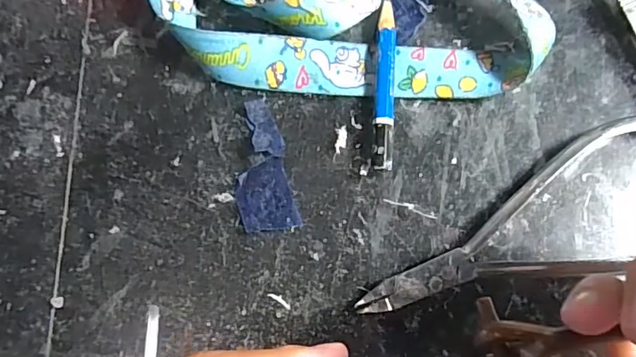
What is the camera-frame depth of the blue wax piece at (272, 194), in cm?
20.1
